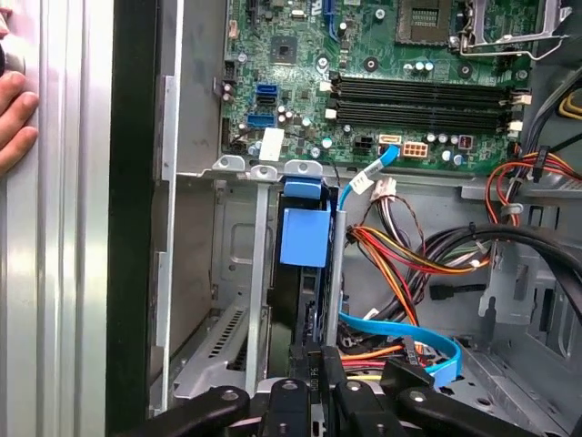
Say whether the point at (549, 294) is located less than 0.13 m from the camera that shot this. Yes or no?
no

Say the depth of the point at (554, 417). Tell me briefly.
Depth: 0.220 m.

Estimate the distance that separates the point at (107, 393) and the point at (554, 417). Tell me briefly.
I get 0.257 m.

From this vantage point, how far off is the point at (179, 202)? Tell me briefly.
The camera is 0.227 m from the point at (179, 202).

